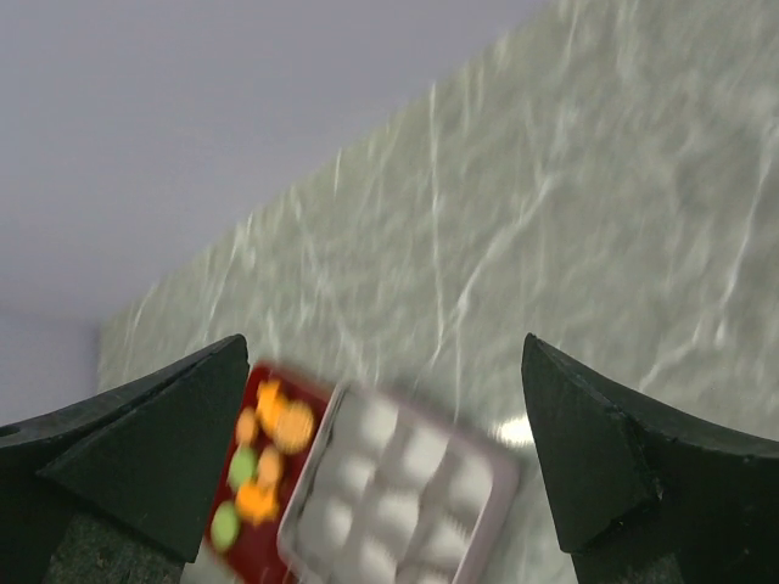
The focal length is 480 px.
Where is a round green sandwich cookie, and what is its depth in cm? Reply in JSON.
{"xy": [225, 526], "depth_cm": 57.7}
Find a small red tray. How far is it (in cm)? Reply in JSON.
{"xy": [252, 559], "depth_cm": 55.2}
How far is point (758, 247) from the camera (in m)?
0.35
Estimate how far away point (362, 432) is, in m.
0.48
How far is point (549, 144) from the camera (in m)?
0.47
